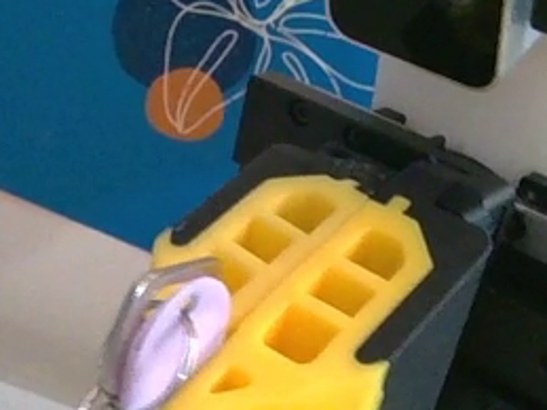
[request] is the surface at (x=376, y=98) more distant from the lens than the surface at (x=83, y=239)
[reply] No.
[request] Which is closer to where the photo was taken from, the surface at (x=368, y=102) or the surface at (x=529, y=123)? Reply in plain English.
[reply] Between the surface at (x=368, y=102) and the surface at (x=529, y=123), the one more in the foreground is the surface at (x=529, y=123).
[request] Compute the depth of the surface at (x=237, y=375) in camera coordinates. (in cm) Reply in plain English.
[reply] In camera coordinates, the surface at (x=237, y=375) has a depth of 13.7 centimetres.
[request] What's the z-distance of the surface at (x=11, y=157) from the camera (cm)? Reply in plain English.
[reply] From where the picture was taken, the surface at (x=11, y=157) is about 67.6 centimetres away.
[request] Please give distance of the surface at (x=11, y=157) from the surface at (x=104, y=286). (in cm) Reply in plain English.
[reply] The estimated distance from the surface at (x=104, y=286) to the surface at (x=11, y=157) is 13.6 centimetres.
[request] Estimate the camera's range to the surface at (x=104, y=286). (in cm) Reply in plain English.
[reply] From the lens, the surface at (x=104, y=286) is about 72.5 centimetres away.
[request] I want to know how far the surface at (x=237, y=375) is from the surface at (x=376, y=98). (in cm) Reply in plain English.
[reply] The estimated distance from the surface at (x=376, y=98) to the surface at (x=237, y=375) is 9.4 centimetres.
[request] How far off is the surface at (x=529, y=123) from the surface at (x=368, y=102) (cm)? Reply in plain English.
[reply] The segment joining the surface at (x=368, y=102) and the surface at (x=529, y=123) has a length of 47.7 centimetres.
